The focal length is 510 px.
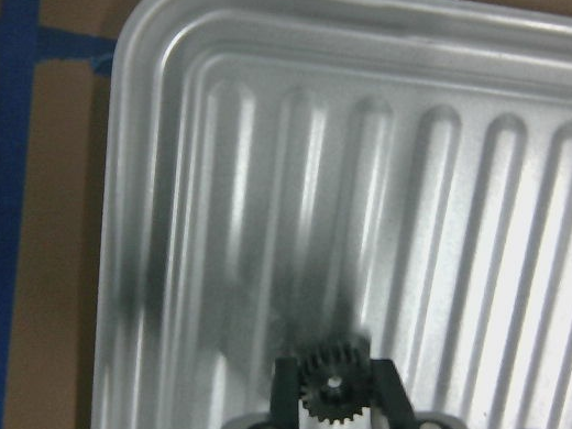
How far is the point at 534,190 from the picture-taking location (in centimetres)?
15.2

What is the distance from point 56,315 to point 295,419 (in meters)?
0.078

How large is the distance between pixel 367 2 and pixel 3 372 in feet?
0.490

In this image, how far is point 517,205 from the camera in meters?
0.152

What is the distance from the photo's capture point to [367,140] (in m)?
0.146

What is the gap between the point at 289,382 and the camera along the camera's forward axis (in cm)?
14.2

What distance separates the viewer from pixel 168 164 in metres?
0.143

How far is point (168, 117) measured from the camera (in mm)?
140

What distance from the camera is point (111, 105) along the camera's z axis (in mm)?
130

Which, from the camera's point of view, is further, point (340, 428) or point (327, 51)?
point (340, 428)

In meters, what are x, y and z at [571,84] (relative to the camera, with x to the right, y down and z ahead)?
(0.083, -0.038, 0.146)

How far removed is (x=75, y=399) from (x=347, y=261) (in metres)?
0.093

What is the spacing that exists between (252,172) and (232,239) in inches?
0.81

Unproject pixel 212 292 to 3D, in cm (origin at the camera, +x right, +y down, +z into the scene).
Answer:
(-2.2, 2.3, 15.2)

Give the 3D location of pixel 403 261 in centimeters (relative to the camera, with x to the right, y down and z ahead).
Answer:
(3.5, 1.4, 15.4)

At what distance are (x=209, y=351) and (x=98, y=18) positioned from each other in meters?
0.100

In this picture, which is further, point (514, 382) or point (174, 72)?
point (514, 382)

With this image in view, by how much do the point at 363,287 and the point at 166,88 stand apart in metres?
0.081

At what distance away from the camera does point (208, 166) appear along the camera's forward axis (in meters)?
0.145

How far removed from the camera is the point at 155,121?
0.457 ft
